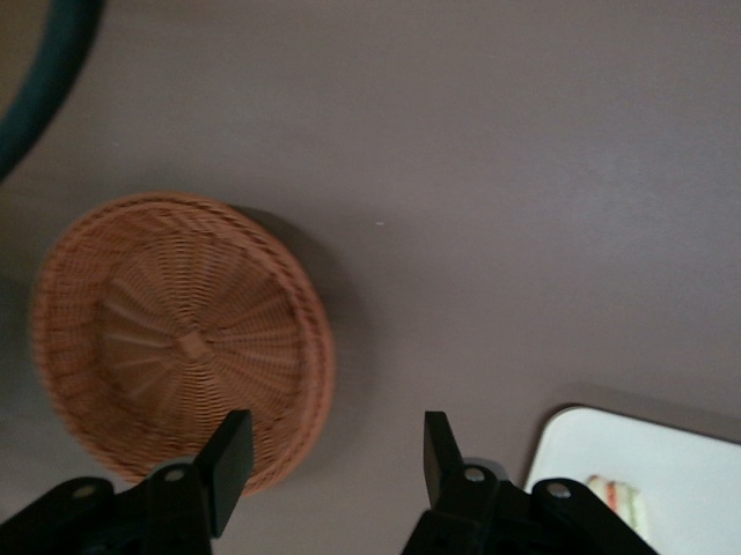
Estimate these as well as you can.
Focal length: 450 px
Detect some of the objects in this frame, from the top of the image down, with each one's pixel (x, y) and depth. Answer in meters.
1. brown wicker basket: [156, 317]; 0.440 m
2. white tray: [689, 483]; 0.408 m

